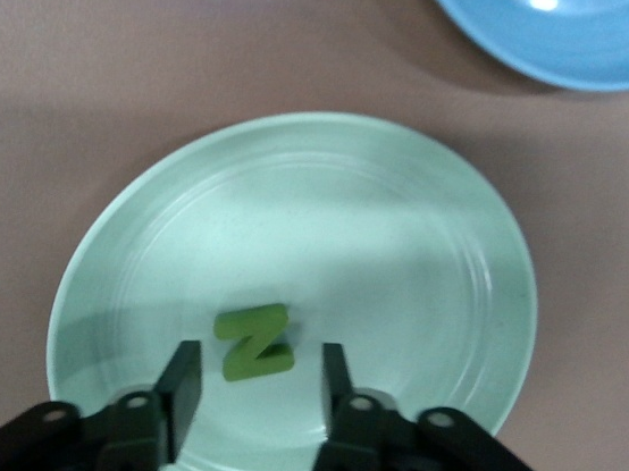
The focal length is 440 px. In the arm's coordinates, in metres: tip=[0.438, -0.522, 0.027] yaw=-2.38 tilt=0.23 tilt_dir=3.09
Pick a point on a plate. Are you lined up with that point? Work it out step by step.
Plate: at (346, 219)
Where the gripper would land: (256, 350)
Offset right in the image ≈ 0.040 m
Offset up in the image ≈ 0.053 m
Image right, in the arm's axes = (cos(yaw), sin(yaw)) = (cos(-2.38), sin(-2.38)) = (-0.724, -0.690)
Image up, in the arm's axes = (-sin(yaw), cos(yaw)) = (0.690, -0.724)
Move = offset right × image right + offset up × image up = 0.040 × (-0.724, -0.690) + 0.053 × (0.690, -0.724) = (0.008, -0.066) m
Goal = tip + move = (0.438, -0.522) + (0.008, -0.066) = (0.446, -0.588) m
Length of the move = √(0.008² + (-0.066)²) = 0.066 m
Lined up (within 0.02 m)? 0.066 ≥ 0.02, so no
